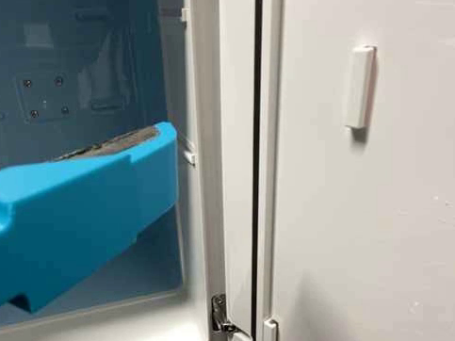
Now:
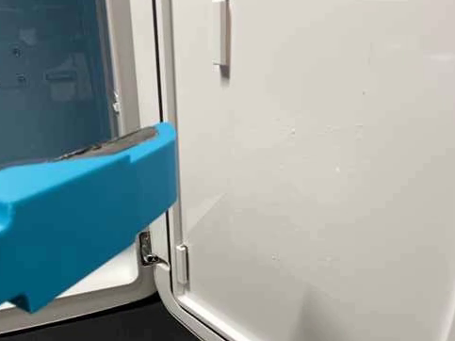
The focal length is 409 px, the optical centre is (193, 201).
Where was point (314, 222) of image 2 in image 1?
out of view
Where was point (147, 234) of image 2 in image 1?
[221, 297]
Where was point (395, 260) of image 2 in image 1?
out of view
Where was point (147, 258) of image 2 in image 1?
[221, 326]
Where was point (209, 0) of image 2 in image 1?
[348, 49]
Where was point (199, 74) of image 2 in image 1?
[316, 134]
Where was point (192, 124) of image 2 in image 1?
[299, 190]
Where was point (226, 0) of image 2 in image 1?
[373, 49]
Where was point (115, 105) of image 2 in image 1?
[189, 155]
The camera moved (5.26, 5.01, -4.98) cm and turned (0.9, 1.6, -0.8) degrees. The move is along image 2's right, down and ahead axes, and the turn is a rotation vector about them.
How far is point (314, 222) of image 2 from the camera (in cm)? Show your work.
In image 1: out of view, so can't triangulate
Depth ≈ 22.2 cm
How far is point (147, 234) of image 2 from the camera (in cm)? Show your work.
In image 1: (221, 297)
Lens distortion: small
Without the rotation = (221, 297) rotated by (-0.9, -1.6, 0.8) degrees = (208, 304)
Parallax in y = 304 − 234 = 70 px
Pixels from centre = 304 − 201 = 103 px
Depth = (focal length × move down − pixels from centre × move ahead) / parallax = (409 × 5.01 − 103 × (-4.98)) / 70 = (2049.09 − (-512.94)) / 70 = 2562.03 / 70 = 36.6 cm
